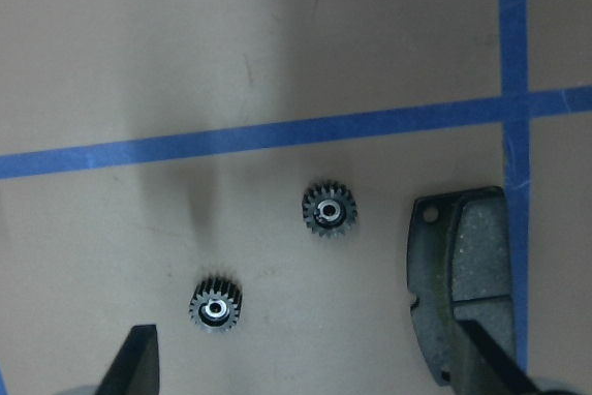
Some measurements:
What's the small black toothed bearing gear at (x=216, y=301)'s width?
Around 2.2 centimeters, I'd say.
